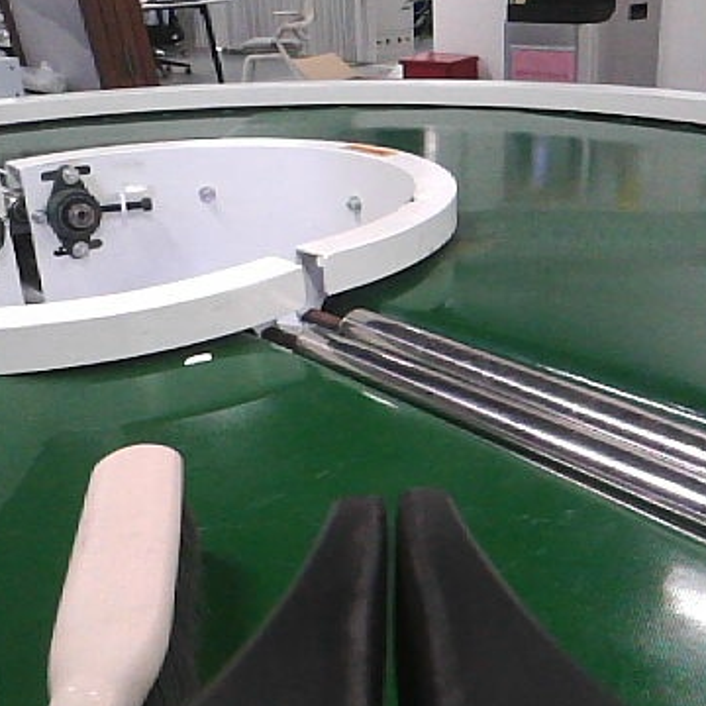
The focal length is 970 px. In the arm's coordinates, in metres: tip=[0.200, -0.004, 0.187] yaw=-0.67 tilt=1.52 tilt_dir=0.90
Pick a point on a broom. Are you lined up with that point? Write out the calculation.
Broom: pixel (118, 599)
Where the gripper would land if lowered straight down: (382, 561)
Offset right in the picture ≈ -0.086 m
Offset up in the picture ≈ 0.150 m, after correcting for the viewing angle (in raw pixels, the point is below the landing spot)
Picture right, in the arm's axes = (cos(yaw), sin(yaw)) = (cos(-0.67), sin(-0.67)) = (0.784, -0.621)
Picture up, in the arm's axes = (-sin(yaw), cos(yaw)) = (0.621, 0.784)
Move = offset right × picture right + offset up × picture up = -0.086 × (0.784, -0.621) + 0.150 × (0.621, 0.784) = (0.026, 0.171) m
Target = tip + move = (0.200, -0.004) + (0.026, 0.171) = (0.226, 0.167) m
Length of the move = √(0.026² + 0.171²) = 0.173 m
Lined up (within 0.02 m)? 0.173 ≥ 0.02, so no
